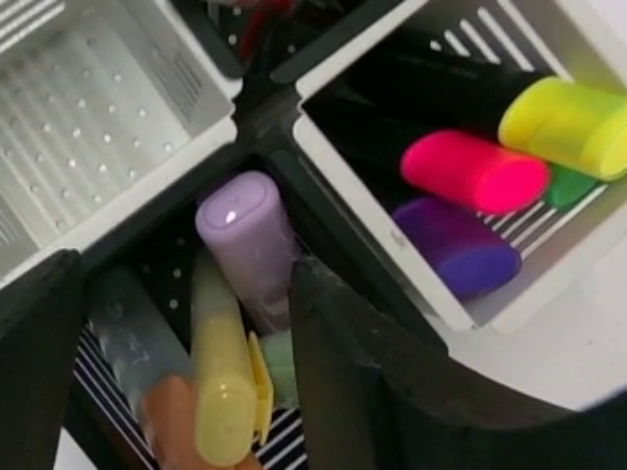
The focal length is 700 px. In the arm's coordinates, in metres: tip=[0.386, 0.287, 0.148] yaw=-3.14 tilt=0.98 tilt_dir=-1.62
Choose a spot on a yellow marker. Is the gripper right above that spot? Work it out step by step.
Yellow marker: at (220, 352)
Going straight down, the gripper lands at: (171, 263)
Offset right in the picture ≈ 0.011 m
Offset up in the picture ≈ -0.022 m
Picture right, in the arm's axes = (cos(yaw), sin(yaw)) = (cos(-3.14), sin(-3.14)) = (-1.000, -0.002)
Picture up, in the arm's axes = (-sin(yaw), cos(yaw)) = (0.002, -1.000)
Move = offset right * picture right + offset up * picture up = 0.011 * (-1.000, -0.002) + (-0.022) * (0.002, -1.000) = (-0.011, 0.022) m
New position = tip + move = (0.386, 0.287) + (-0.011, 0.022) = (0.375, 0.309) m
Length of the move = sqrt((-0.011)^2 + 0.022^2) = 0.025 m
Lined up (within 0.02 m)? 0.025 >= 0.02, so no
